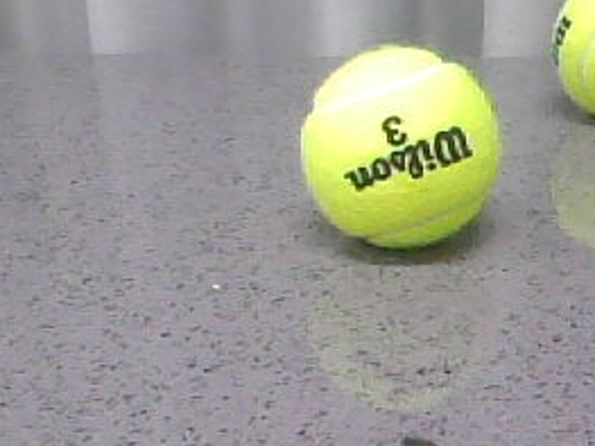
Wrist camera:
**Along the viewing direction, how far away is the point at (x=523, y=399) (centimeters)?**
Around 29.1cm.

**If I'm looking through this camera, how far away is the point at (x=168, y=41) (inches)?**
Around 26.6in.

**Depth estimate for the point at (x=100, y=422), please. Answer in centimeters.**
Around 29.3cm.

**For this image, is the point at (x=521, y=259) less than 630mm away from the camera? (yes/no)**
Yes.

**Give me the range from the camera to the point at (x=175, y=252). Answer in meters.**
Around 0.396m.

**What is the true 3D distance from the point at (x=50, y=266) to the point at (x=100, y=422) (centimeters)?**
Around 11.0cm.

